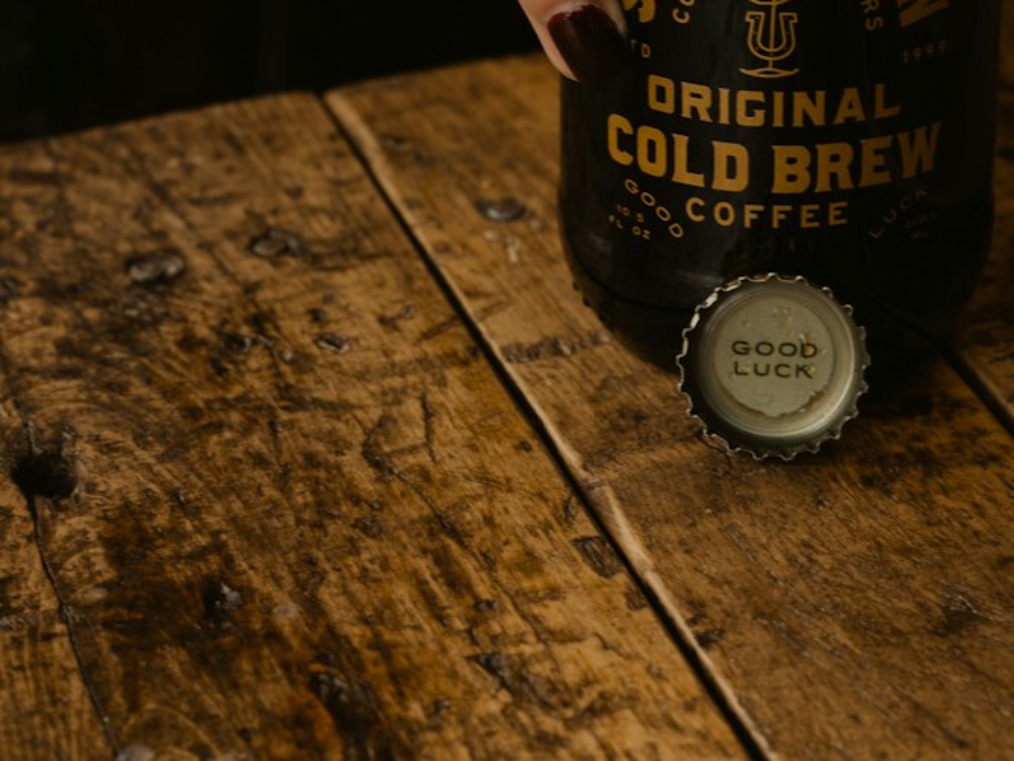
### Jaw opening for the metal bottle cap? (Unit: cm)
3.1 cm.

